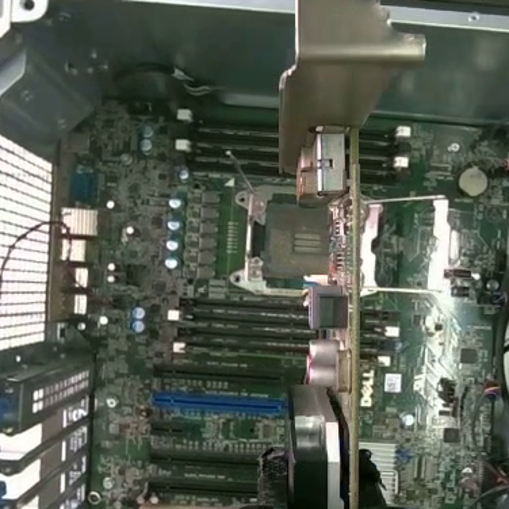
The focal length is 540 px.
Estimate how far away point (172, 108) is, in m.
0.36
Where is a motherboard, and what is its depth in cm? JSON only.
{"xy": [203, 260], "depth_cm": 37.0}
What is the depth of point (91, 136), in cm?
36.4
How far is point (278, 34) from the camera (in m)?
0.25
